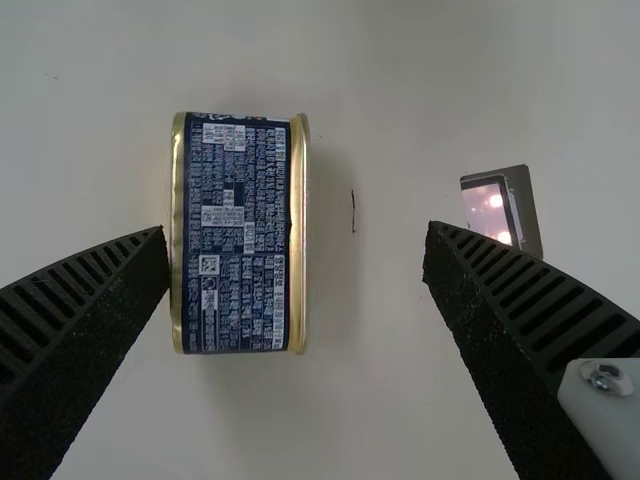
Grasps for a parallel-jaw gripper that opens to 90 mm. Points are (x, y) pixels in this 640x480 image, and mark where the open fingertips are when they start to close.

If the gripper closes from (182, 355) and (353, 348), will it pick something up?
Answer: No

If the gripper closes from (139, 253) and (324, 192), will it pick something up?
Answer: Yes

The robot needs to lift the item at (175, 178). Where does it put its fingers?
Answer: [[145, 235], [316, 236]]

